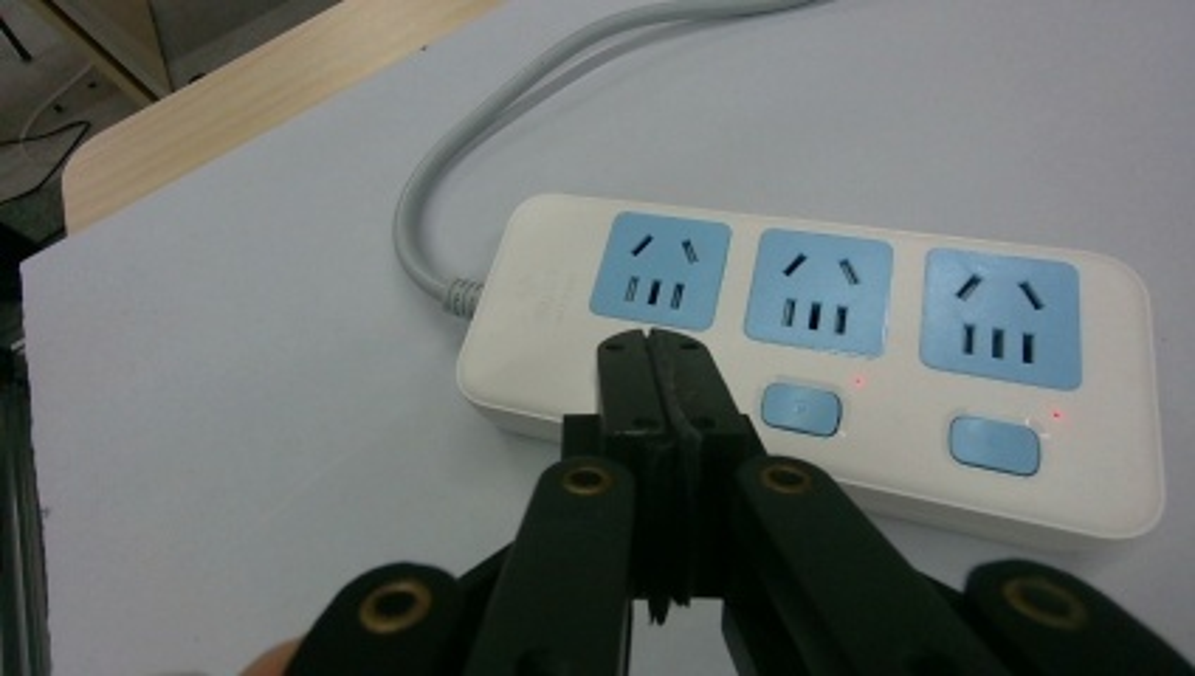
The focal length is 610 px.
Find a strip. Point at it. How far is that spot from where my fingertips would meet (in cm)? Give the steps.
Where the fingertips would meet: at (649, 379), depth ≈ 11.4 cm
Strip: at (846, 409), depth ≈ 14.6 cm
Ahead = object depth − fingertip depth = 14.6 − 11.4 = 3.2 cm
Right of the fingertips ≈ 5.0 cm
Down from the fingertips ≈ 1.0 cm
Distance = √(ahead² + right² + down²) = √(3.2² + 5.0² + 1.0²) = 6.0 cm
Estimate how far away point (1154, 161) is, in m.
0.193
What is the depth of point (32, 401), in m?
0.232
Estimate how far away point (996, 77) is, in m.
0.215
